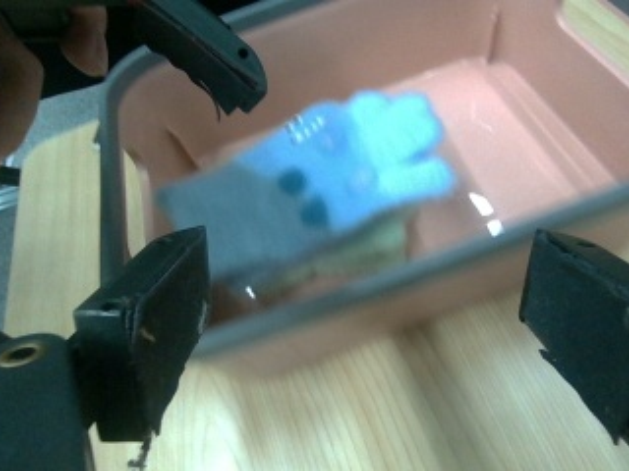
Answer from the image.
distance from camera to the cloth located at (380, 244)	0.21 m.
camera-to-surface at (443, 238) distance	0.24 m.
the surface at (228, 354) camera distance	0.16 m.
